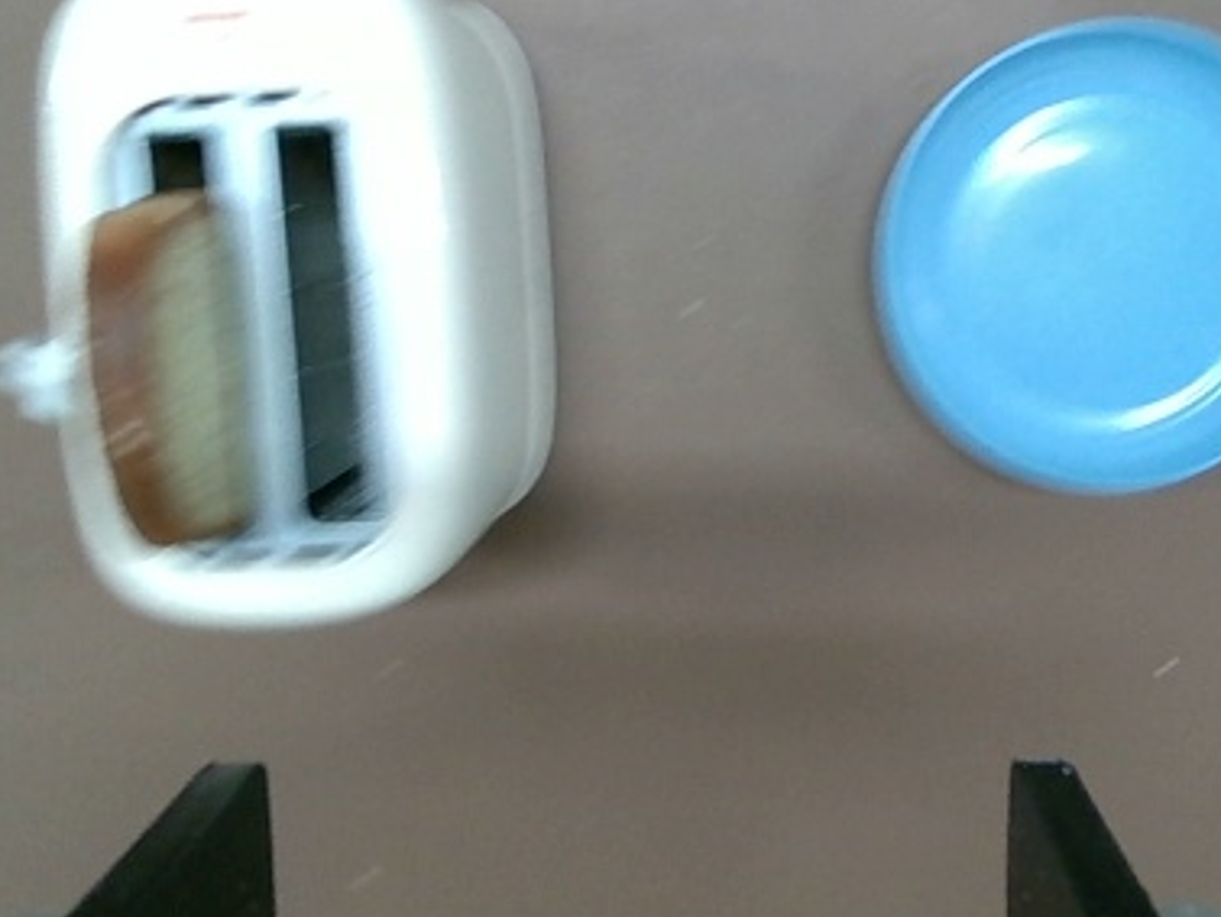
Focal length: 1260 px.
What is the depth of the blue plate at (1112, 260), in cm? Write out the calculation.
Physical size ≈ 20.0 cm
Edge pixels: (1114, 21), (1114, 490)
Size in pixels = 490 - 21 = 469 px
Depth = focal length × physical size / size in pixels = 1260 × 20.0 / 469 = 53.7 cm
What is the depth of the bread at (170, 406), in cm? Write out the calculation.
Physical size ≈ 10.0 cm
Edge pixels: (155, 197), (180, 542)
Size in pixels = √((180 - 155)² + (542 - 197)²) = 346 px
Depth = focal length × physical size / size in pixels = 1260 × 10.0 / 346 = 36.4 cm
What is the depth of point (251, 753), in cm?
57.4
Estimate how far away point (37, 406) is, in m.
0.560
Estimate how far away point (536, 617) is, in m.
0.567
